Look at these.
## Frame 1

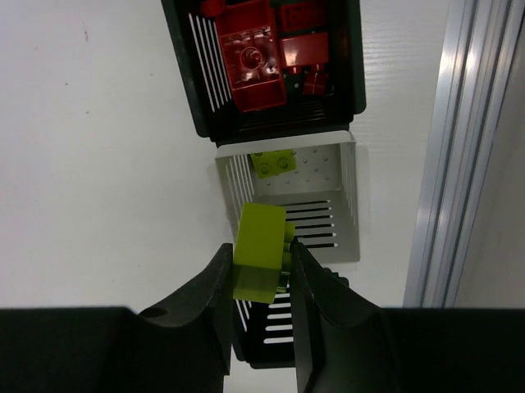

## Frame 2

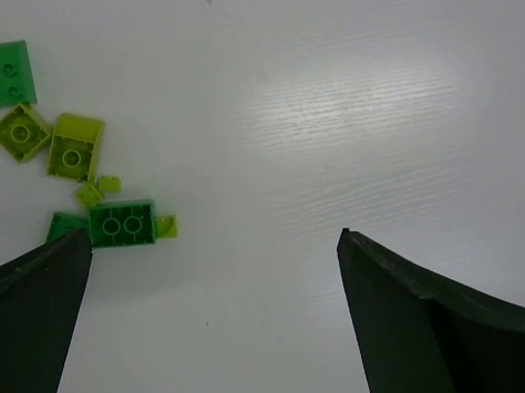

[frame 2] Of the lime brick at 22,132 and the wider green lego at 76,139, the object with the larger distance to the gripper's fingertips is the lime brick.
